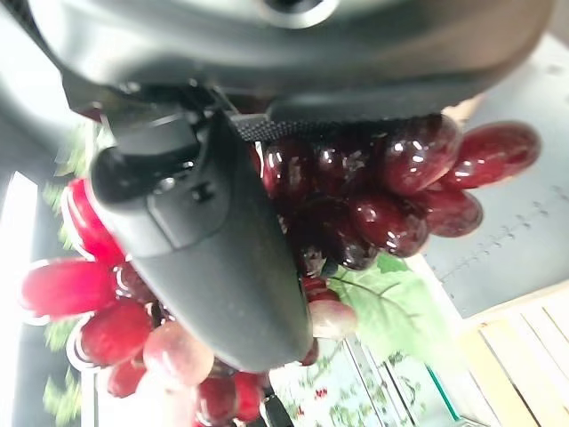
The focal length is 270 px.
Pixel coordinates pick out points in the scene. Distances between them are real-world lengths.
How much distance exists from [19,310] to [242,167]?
102 mm

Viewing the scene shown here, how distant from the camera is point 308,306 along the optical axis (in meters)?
0.10

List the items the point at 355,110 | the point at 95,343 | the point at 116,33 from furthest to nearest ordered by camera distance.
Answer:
the point at 95,343, the point at 355,110, the point at 116,33

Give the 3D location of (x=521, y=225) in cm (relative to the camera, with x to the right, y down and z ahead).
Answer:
(38.4, 1.1, 43.1)

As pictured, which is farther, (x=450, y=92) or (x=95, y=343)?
(x=95, y=343)

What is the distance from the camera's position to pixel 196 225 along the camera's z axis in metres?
0.06

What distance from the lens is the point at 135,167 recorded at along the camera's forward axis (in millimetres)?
61

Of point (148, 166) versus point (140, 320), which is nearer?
point (148, 166)

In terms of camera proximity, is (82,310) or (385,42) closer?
(385,42)

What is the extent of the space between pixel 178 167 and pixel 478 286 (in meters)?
0.73

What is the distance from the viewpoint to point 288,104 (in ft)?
0.23

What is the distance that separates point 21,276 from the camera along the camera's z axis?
3.98 inches

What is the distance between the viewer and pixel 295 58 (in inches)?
2.21

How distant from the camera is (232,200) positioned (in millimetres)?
63

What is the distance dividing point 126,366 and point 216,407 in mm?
47

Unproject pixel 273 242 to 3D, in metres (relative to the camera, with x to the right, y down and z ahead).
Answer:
(-0.003, 0.007, 0.077)

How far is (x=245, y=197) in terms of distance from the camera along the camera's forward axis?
0.219 ft

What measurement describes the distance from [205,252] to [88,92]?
0.151ft

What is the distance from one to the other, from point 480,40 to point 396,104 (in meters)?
0.02

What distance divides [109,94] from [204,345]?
0.08 m

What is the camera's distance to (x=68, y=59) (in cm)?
5.5

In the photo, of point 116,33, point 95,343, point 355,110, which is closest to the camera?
point 116,33

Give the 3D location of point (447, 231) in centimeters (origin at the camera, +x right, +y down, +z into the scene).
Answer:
(6.4, 0.5, 10.5)
